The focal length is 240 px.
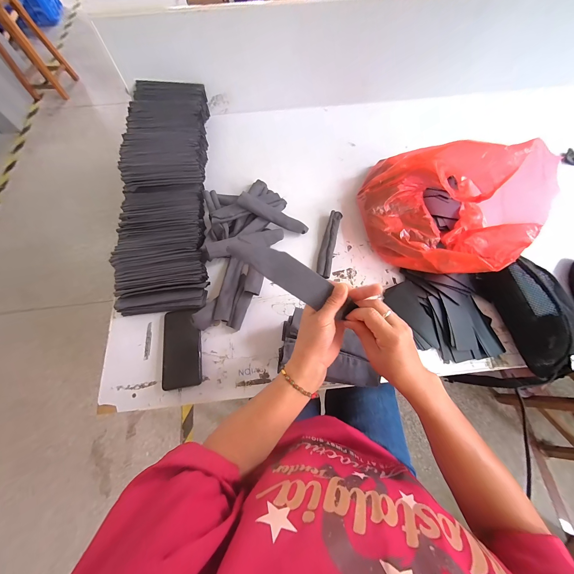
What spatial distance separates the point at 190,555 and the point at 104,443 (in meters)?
1.348

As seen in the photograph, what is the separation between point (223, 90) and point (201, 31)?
0.453 ft

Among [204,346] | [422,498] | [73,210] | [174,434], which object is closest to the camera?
[422,498]

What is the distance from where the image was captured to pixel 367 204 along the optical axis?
0.615 m

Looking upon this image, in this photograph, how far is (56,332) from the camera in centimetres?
129.9

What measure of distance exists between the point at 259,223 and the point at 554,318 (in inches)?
25.58

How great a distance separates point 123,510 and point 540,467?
1671 mm

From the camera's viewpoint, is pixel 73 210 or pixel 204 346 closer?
pixel 204 346

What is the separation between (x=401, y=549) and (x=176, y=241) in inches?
24.19

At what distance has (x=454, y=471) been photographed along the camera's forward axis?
31.5 cm

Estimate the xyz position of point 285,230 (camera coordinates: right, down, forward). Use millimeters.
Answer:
(-3, -145, 631)

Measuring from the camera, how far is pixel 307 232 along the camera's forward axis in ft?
2.099

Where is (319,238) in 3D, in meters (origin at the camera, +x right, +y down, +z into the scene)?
(0.086, -0.126, 0.636)

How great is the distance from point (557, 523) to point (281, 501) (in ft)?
5.271

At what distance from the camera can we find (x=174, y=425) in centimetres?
117.3

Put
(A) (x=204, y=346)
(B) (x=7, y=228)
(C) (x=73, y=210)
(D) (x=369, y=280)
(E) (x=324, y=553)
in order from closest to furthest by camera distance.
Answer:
(E) (x=324, y=553)
(A) (x=204, y=346)
(D) (x=369, y=280)
(B) (x=7, y=228)
(C) (x=73, y=210)

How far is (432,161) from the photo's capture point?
21.86 inches

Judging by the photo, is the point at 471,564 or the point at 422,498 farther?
the point at 422,498

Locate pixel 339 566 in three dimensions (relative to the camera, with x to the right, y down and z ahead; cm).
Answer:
(4.0, 21.6, 18.9)

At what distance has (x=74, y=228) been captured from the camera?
1887mm

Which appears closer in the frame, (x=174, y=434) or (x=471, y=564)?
(x=471, y=564)

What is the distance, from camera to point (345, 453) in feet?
1.152

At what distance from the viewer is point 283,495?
0.800 feet
